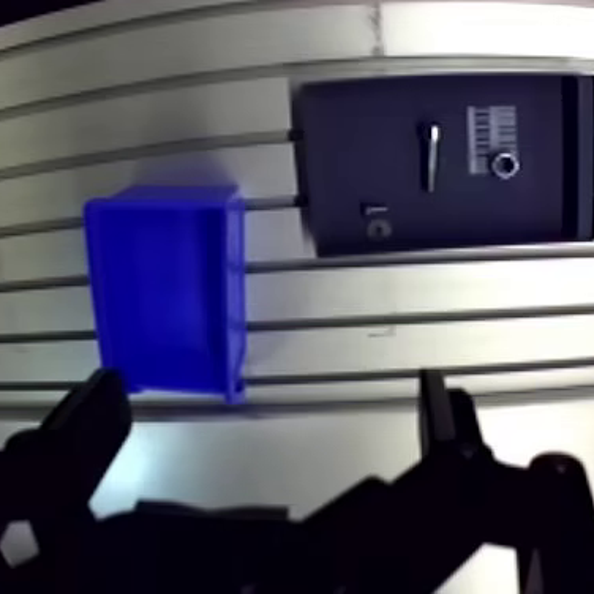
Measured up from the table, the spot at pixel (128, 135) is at 0.00 m.
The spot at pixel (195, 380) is 0.03 m above the table.
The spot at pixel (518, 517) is 0.35 m above the table.
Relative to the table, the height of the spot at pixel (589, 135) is 0.03 m.
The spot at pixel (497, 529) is 0.35 m above the table.
